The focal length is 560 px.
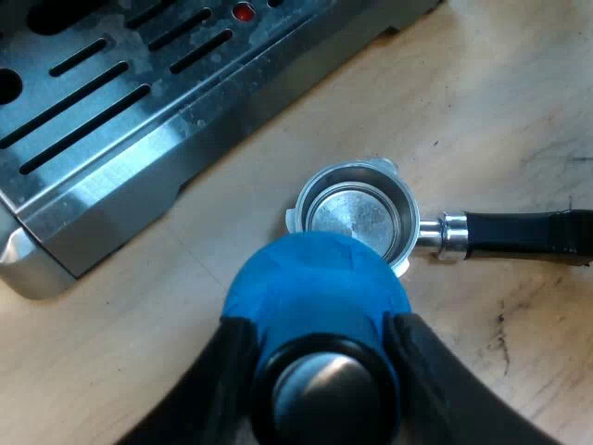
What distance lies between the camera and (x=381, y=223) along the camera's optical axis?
0.932ft

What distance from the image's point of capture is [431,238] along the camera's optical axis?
28.7cm

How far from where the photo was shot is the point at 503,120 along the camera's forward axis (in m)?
0.339

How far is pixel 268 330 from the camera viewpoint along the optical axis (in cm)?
10.7

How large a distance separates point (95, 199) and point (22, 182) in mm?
29

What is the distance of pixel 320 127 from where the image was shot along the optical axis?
0.324 metres

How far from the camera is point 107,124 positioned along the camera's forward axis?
0.248 m

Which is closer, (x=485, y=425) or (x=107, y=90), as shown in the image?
(x=485, y=425)

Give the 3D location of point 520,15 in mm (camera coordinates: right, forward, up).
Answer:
(140, 366, 143)

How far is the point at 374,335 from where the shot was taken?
10.4 cm

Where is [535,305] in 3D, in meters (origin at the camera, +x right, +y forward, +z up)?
(0.124, 0.305, -0.037)

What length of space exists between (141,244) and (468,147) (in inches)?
7.60

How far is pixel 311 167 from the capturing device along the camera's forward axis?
0.315 m

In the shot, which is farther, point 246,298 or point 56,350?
point 56,350

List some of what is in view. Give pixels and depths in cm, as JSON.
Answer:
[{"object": "espresso machine", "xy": [111, 120], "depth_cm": 24.9}, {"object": "metal holder", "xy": [357, 218], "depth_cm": 28.7}, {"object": "blue tamper", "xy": [315, 278], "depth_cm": 12.7}]

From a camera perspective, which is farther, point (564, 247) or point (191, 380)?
point (564, 247)

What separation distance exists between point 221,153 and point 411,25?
158 mm

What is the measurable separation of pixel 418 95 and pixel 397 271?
0.129 metres
